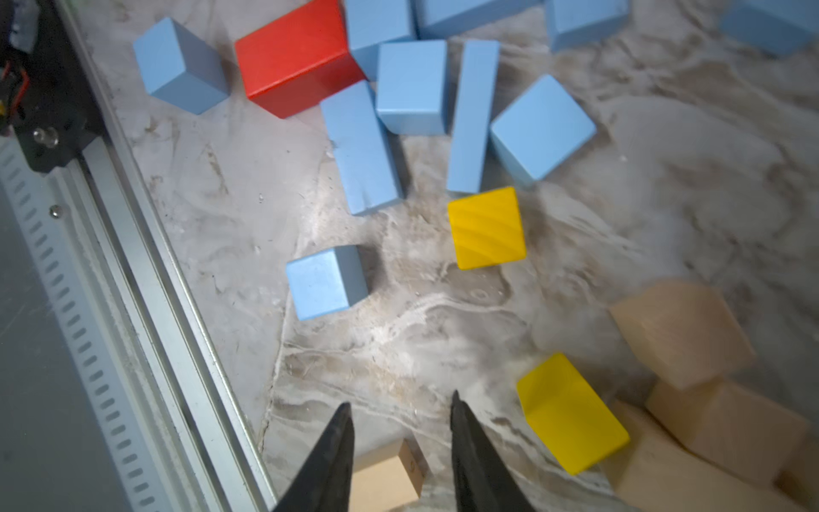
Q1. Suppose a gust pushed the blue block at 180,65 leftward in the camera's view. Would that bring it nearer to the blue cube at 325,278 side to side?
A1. no

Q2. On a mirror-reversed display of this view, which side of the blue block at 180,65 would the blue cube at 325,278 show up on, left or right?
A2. left

